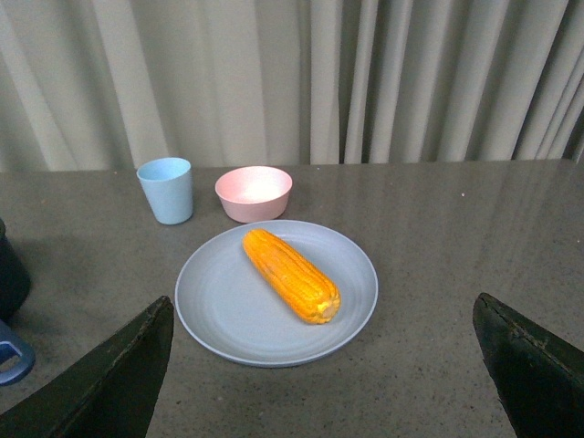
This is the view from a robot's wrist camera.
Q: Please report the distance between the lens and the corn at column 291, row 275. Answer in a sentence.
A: Seen from the camera, the corn at column 291, row 275 lies at a depth of 15.2 in.
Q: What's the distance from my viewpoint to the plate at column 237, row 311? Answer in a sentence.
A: Looking through the camera, the plate at column 237, row 311 is about 15.7 in away.
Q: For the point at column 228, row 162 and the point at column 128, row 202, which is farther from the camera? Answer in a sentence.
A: Of the point at column 228, row 162 and the point at column 128, row 202, the one farther from the camera is the point at column 228, row 162.
